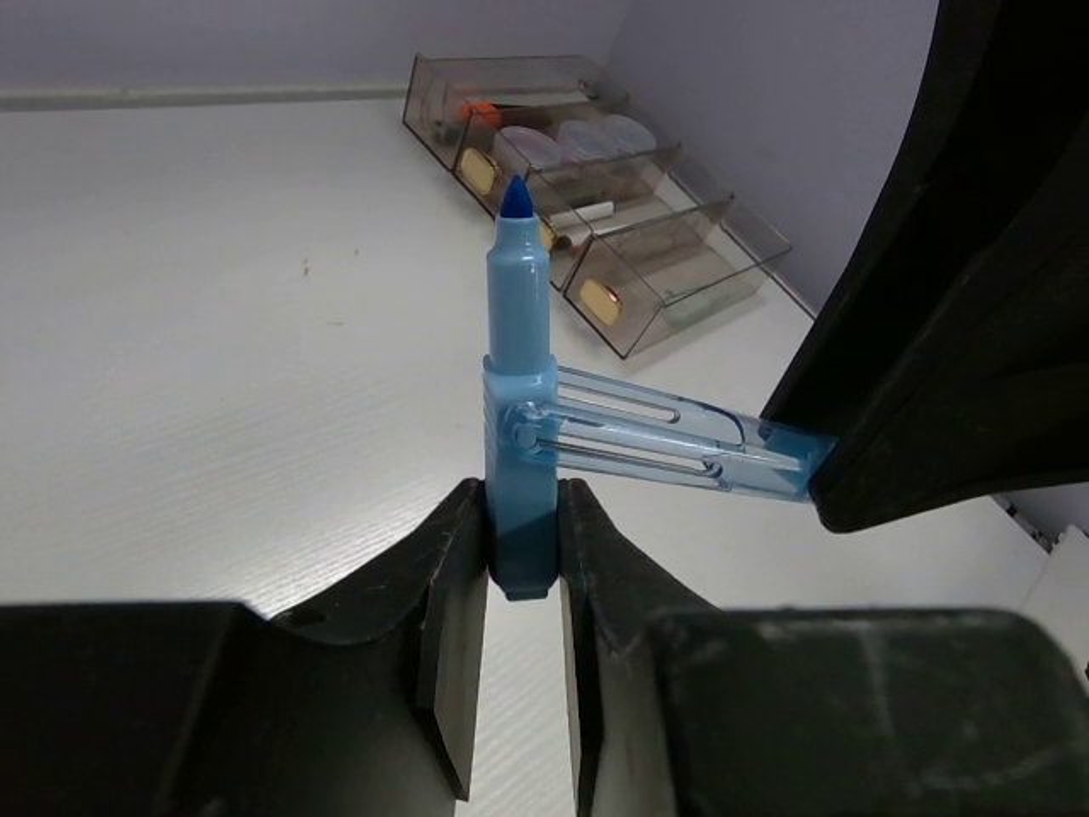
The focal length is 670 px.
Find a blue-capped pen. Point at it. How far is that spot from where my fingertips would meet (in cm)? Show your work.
Where the fingertips would meet: at (522, 490), depth ≈ 14.9 cm
Blue-capped pen: at (519, 365), depth ≈ 11.3 cm
Ahead = object depth − fingertip depth = 11.3 − 14.9 = -3.6 cm
Right of the fingertips ≈ 0.1 cm
Down from the fingertips ≈ -2.5 cm
Distance = √(ahead² + right² + down²) = √((-3.6)² + 0.1² + (-2.5)²) = 4.4 cm
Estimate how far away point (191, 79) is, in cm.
53.9
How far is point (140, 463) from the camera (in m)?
0.337
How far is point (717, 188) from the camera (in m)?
0.682
